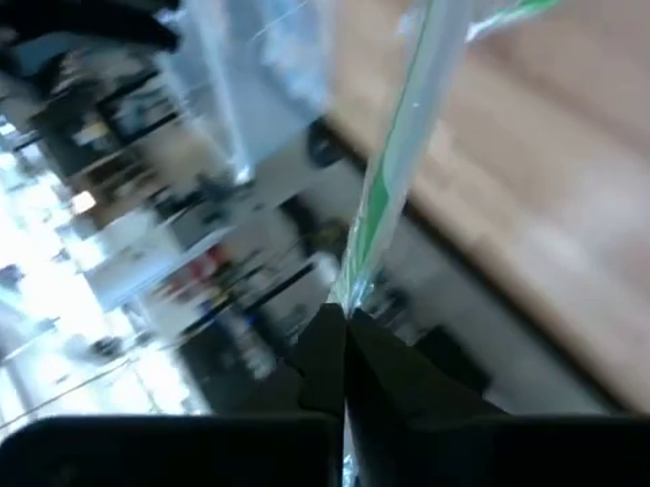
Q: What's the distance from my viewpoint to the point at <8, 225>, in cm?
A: Roughly 363.3cm
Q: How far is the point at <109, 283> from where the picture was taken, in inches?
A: Roughly 154.0in
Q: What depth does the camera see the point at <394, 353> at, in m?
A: Roughly 0.079m
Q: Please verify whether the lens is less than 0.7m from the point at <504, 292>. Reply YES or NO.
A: YES
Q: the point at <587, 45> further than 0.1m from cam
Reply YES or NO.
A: YES
